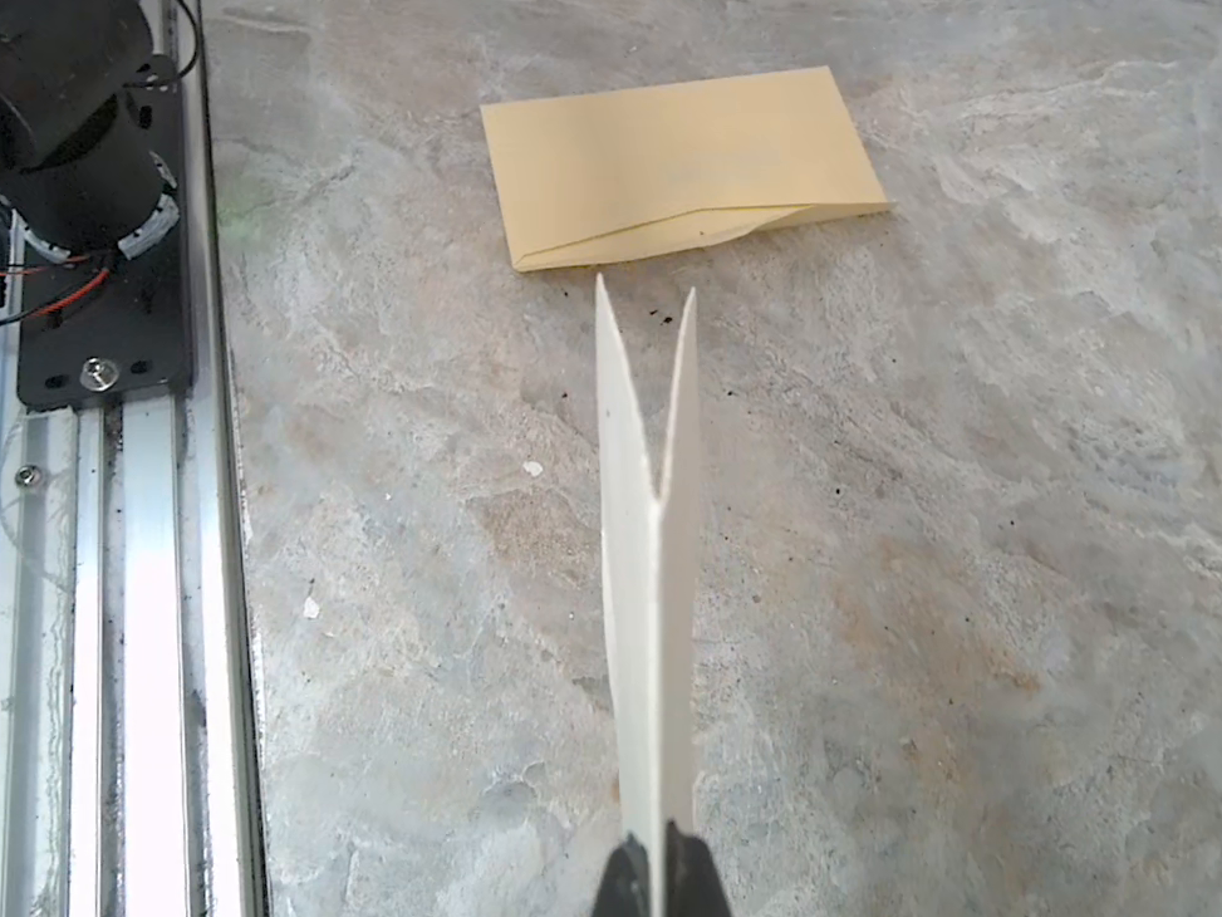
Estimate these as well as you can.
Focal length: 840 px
Judging by eye, the envelope seen at (653, 171) is 19.1 in from the camera.
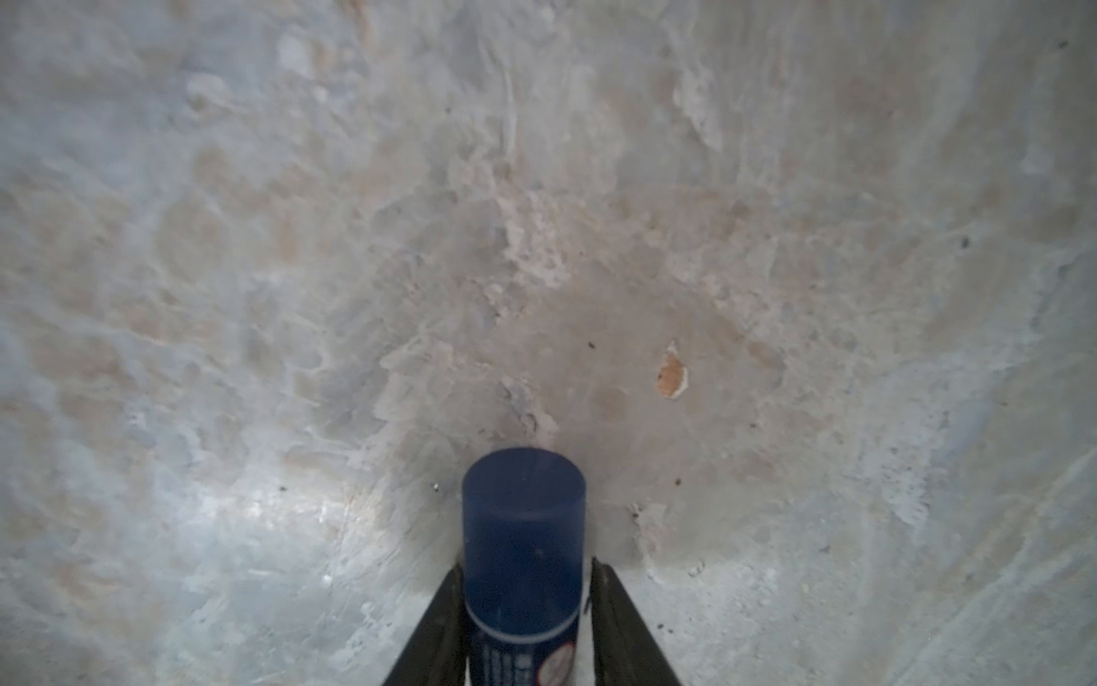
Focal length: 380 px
Judging by eye, the blue cap seen at (523, 487) is 3.1 in from the camera.
